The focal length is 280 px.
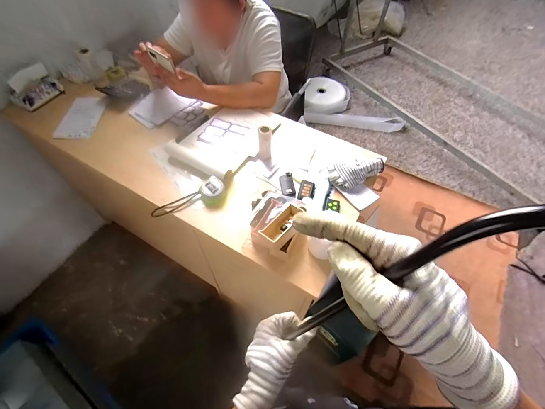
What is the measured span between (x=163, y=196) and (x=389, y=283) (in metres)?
0.678

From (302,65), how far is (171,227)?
3.220 feet

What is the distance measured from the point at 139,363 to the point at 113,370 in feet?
0.310

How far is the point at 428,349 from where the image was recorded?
164mm

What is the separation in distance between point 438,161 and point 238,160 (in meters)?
1.592

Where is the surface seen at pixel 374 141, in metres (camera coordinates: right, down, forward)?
(0.718, -0.444, 1.955)

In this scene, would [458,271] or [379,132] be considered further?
[379,132]

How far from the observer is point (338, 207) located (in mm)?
737

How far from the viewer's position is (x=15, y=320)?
46.53 inches

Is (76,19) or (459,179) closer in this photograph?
(76,19)

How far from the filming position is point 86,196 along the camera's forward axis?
1293 mm

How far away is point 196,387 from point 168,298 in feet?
1.285

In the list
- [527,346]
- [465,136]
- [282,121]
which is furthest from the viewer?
[465,136]

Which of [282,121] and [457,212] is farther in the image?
[457,212]

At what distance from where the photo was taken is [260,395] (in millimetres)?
328

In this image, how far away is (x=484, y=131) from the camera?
6.674ft

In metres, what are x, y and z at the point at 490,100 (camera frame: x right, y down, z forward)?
(1.680, -0.802, 2.142)

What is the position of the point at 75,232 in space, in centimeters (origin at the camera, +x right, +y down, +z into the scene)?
(-92.4, 13.1, 130.5)

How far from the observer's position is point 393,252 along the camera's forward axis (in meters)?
0.183

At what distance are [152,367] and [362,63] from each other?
106.70 inches

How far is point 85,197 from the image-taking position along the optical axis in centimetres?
129.8

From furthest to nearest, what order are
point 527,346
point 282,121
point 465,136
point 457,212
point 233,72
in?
point 465,136 → point 457,212 → point 527,346 → point 233,72 → point 282,121

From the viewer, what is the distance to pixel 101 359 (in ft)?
3.688
